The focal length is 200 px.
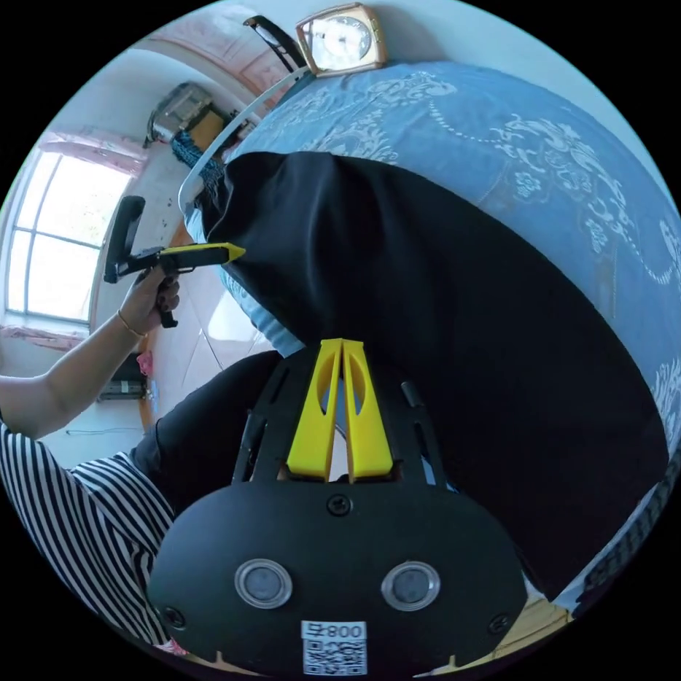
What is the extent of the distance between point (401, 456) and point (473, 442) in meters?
0.160

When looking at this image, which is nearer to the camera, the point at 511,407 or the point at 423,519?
the point at 423,519

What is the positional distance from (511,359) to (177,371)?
7.830ft

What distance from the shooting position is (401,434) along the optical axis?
0.222 ft

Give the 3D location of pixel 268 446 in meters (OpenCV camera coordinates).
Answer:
(-0.025, 0.036, 0.062)

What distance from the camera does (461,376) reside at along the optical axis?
0.170 metres

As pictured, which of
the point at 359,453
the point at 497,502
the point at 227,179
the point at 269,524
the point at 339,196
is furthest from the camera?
the point at 227,179

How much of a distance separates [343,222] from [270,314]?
0.504ft

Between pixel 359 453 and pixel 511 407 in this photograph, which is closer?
pixel 359 453

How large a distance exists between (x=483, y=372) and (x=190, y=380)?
1994mm

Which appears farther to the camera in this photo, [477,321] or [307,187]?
[307,187]

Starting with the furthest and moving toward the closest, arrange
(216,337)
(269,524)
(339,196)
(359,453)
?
(216,337) → (339,196) → (359,453) → (269,524)

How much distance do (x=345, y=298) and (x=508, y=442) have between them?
0.751ft

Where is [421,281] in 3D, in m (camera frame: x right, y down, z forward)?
(0.080, -0.059, 0.191)

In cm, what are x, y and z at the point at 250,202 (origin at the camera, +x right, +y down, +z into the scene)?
(-17.8, -27.5, 33.4)

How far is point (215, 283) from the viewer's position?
4.844 feet

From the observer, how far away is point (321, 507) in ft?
0.139

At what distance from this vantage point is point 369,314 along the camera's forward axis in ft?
0.701

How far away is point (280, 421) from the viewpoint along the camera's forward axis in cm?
7.1

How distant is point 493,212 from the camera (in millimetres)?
176

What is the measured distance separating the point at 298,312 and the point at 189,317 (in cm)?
199.3

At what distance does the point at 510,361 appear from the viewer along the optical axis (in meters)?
0.150

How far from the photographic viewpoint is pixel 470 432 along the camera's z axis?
16.3 cm
